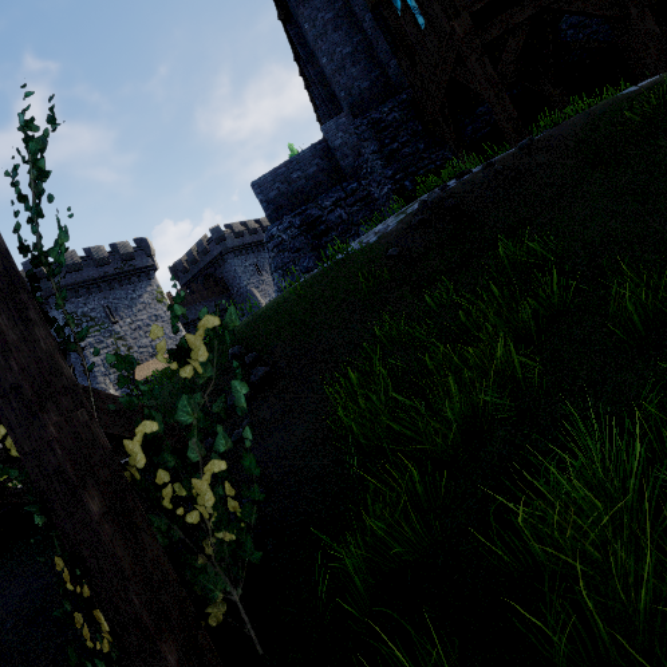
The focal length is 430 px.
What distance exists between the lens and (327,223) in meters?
15.4

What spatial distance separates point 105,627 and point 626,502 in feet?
9.16

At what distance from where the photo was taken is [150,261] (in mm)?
40309

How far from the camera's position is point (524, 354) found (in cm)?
400

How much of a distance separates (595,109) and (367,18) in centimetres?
1251

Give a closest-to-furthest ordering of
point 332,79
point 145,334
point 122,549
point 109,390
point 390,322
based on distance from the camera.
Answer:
point 122,549
point 390,322
point 332,79
point 109,390
point 145,334

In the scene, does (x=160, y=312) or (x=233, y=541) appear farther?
(x=160, y=312)

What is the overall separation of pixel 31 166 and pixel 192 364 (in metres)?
1.54

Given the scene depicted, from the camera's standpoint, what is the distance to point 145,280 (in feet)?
130

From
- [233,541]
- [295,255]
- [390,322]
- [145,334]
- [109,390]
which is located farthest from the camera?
[145,334]

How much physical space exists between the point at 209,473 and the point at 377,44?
1767 centimetres

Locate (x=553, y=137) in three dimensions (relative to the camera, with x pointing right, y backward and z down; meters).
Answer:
(3.31, -6.75, -2.98)

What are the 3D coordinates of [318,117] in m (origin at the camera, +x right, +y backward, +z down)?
(-1.06, -27.22, -13.87)

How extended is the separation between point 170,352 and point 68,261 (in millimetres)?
38194

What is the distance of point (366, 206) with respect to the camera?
1529cm

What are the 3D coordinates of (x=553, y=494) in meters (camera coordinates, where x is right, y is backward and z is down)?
(1.19, -2.47, 0.88)

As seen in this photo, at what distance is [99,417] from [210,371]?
2.50 metres

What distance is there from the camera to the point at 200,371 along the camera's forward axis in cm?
261

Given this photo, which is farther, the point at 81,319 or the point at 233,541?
the point at 81,319

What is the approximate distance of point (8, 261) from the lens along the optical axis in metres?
2.33

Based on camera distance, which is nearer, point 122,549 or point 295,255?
point 122,549

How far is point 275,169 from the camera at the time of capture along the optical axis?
16233 millimetres

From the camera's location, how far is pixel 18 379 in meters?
2.09
